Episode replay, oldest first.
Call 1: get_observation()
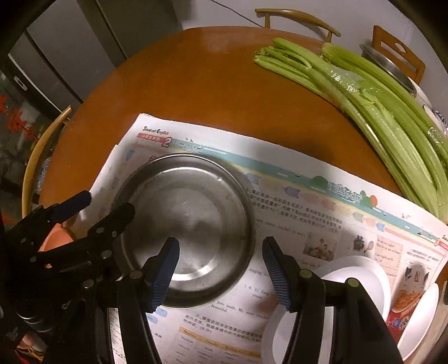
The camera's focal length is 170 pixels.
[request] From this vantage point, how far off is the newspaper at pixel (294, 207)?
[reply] 150 millimeters
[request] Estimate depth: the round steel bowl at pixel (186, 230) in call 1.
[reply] 155 millimeters
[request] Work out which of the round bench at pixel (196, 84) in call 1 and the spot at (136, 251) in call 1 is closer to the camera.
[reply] the spot at (136, 251) in call 1
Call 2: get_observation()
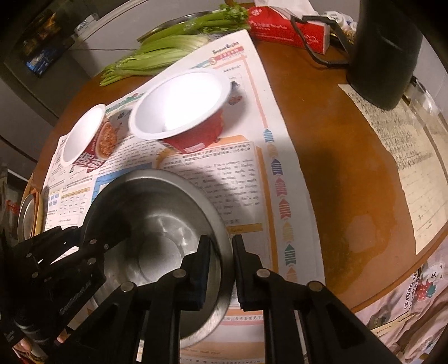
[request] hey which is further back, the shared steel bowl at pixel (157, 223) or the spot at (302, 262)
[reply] the shared steel bowl at pixel (157, 223)
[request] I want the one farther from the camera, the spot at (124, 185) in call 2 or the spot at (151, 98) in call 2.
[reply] the spot at (151, 98) in call 2
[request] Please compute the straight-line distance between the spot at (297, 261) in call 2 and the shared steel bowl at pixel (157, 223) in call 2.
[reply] 130 millimeters
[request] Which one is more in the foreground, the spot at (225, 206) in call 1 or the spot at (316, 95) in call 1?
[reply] the spot at (225, 206) in call 1
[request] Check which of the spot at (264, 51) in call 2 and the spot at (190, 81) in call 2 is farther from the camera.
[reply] the spot at (264, 51) in call 2
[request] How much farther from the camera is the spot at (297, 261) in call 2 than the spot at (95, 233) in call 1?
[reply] 31 millimeters
